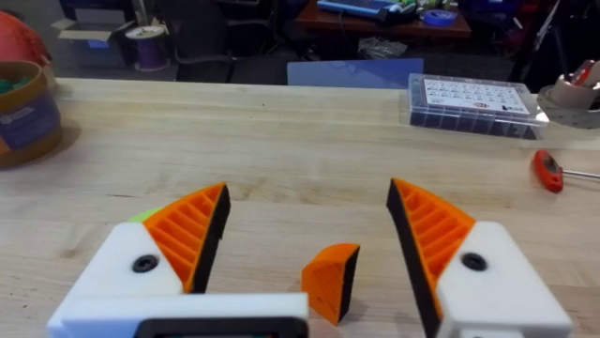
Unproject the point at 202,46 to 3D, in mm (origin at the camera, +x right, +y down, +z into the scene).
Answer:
(-500, -577, 1681)

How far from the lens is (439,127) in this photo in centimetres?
54.0

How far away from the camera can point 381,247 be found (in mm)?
359

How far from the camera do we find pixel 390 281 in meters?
0.33

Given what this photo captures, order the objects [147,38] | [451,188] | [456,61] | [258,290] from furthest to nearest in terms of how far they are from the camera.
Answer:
1. [456,61]
2. [147,38]
3. [451,188]
4. [258,290]

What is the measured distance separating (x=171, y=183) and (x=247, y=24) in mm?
1657

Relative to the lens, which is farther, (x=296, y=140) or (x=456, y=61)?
(x=456, y=61)

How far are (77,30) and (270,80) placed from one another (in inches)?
89.96

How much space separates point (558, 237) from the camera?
1.220 ft

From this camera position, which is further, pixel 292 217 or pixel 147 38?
pixel 147 38

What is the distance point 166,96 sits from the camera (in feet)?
2.01

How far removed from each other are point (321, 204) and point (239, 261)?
0.12 meters

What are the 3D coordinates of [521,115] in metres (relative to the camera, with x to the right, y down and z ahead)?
(0.322, -0.071, 0.507)

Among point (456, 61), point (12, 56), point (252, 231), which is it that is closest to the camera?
point (252, 231)

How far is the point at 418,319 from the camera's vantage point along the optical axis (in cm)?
29.8

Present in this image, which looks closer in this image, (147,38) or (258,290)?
(258,290)

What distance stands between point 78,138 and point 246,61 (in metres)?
1.34

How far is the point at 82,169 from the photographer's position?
1.476ft

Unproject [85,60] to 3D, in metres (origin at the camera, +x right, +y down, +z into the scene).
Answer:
(-1.921, -0.912, 3.013)

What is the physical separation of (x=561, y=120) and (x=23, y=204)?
74.2 centimetres

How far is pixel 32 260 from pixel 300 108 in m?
0.41

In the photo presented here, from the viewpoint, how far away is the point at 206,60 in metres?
1.63

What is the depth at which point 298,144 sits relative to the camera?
1.651 ft
